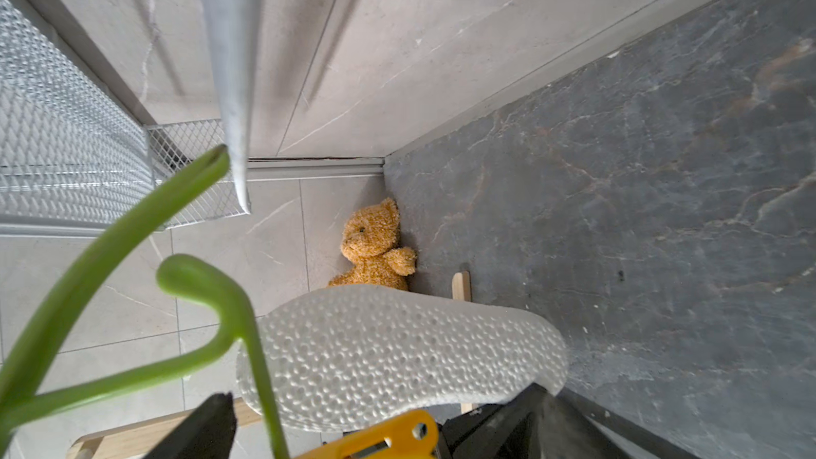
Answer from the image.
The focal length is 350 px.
- the pale dimpled grey-white insole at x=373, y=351 left/right from fingers: 1.2 cm left.
